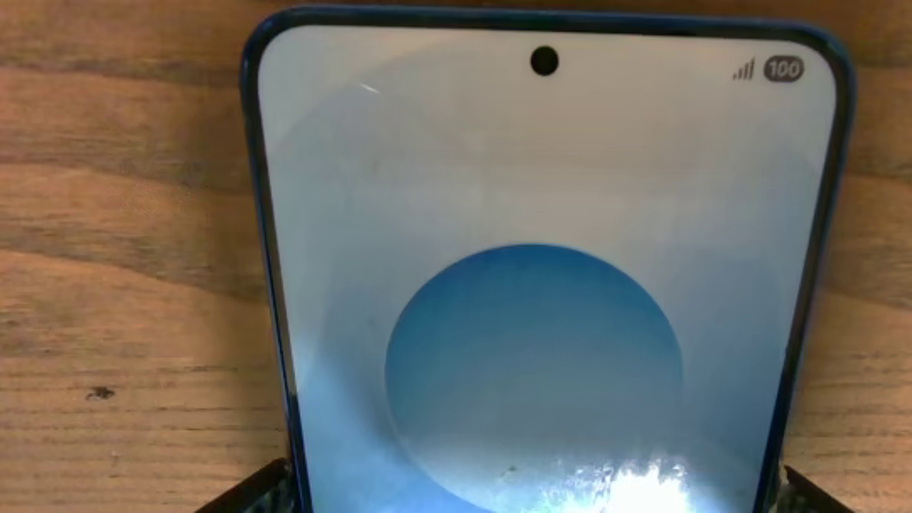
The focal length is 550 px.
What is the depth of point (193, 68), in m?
0.073
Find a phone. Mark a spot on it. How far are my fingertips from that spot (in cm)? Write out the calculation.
Where the fingertips would meet: at (533, 498), depth ~ 9.5 cm
Phone: at (547, 176), depth ~ 6.6 cm
Ahead = object depth - fingertip depth = 6.6 - 9.5 = -2.9 cm
Right of the fingertips ~ 0.2 cm
Down from the fingertips ~ -4.9 cm
Distance = sqrt(ahead**2 + right**2 + down**2) = sqrt((-2.9)**2 + 0.2**2 + (-4.9)**2) = 5.7 cm
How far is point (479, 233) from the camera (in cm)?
6.9
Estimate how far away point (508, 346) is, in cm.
7.4
